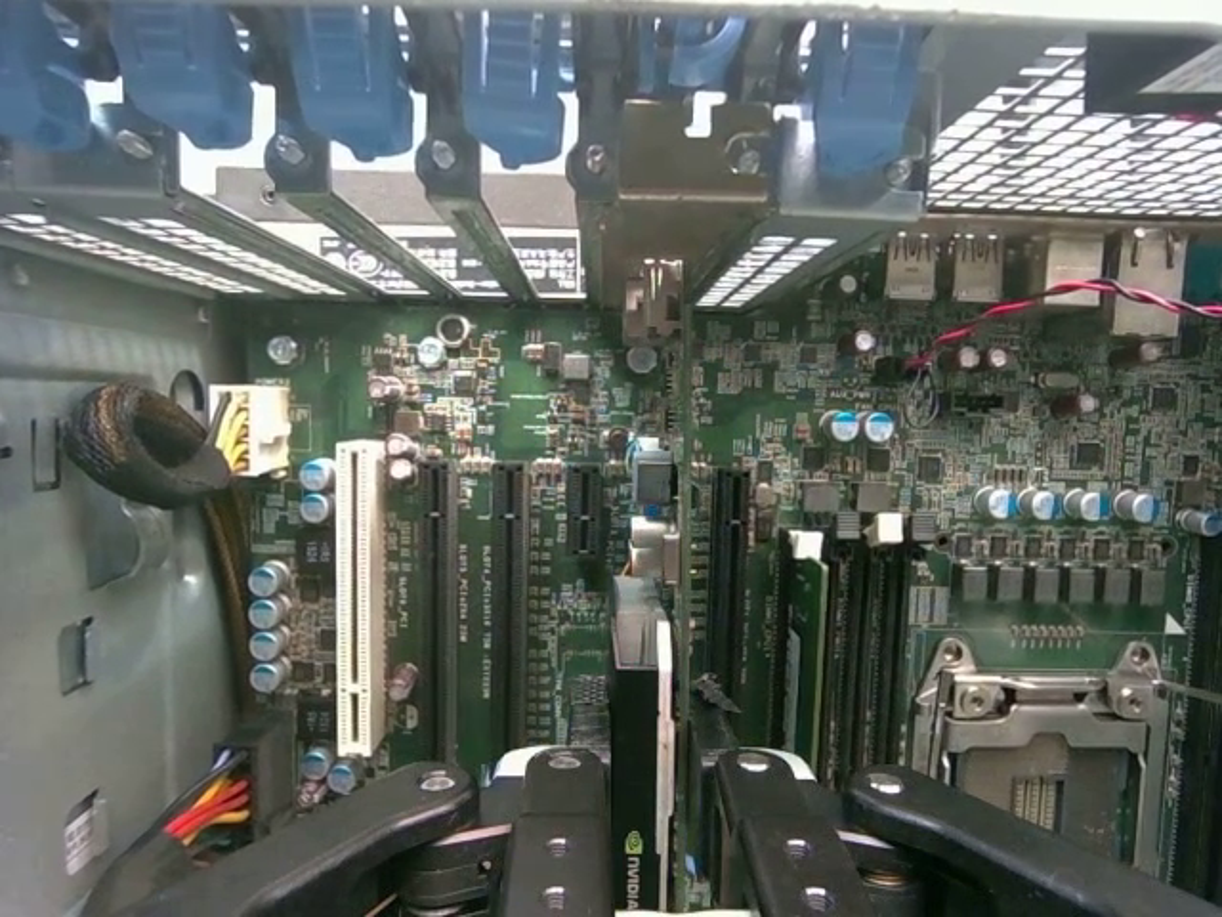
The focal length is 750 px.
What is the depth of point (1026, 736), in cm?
21.5
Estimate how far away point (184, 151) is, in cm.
9.9
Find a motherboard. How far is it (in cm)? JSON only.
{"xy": [902, 549], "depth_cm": 20.7}
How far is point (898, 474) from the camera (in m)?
0.213
